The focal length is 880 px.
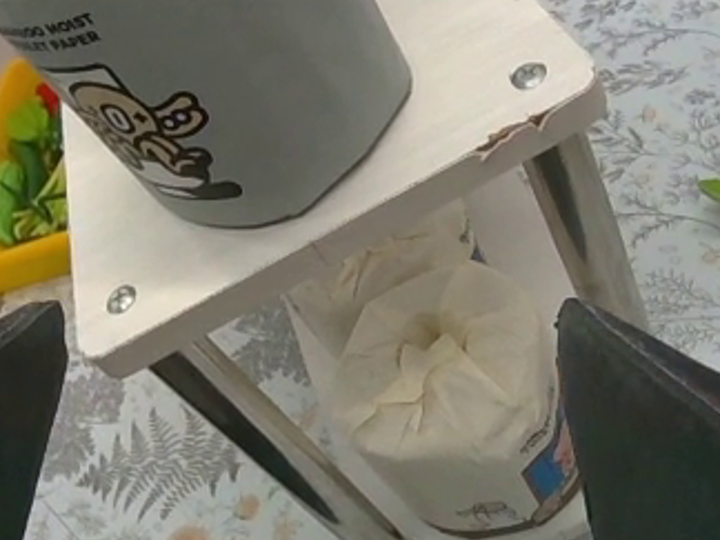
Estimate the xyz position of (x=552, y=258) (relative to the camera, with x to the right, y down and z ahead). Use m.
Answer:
(0.128, -0.008, 0.593)

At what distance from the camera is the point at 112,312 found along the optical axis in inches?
11.89

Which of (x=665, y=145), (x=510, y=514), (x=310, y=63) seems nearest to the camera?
(x=310, y=63)

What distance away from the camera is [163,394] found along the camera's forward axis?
751mm

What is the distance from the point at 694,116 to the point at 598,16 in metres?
0.16

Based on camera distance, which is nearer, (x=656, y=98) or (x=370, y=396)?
(x=370, y=396)

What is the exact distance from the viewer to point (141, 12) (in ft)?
0.73

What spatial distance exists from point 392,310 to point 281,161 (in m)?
0.21

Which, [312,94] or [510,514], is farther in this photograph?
[510,514]

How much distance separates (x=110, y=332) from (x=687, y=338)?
423 mm

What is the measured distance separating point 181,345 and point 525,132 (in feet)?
0.44

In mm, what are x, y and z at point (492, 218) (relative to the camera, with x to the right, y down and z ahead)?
(94, -37, 632)

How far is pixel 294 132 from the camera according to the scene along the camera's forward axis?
0.27m

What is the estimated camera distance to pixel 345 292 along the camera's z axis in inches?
19.49

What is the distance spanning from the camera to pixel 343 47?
0.869ft

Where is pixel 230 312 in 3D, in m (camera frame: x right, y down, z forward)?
(-0.044, 0.014, 0.296)

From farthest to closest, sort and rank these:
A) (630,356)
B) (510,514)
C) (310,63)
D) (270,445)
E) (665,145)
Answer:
(665,145), (510,514), (270,445), (310,63), (630,356)

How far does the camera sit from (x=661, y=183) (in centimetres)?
67.2

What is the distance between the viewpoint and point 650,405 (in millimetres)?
111

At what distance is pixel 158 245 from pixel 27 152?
794 mm

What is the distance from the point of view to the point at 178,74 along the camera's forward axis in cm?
24.1

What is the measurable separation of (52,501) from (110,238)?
483 millimetres

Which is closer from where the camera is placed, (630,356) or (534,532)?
(630,356)
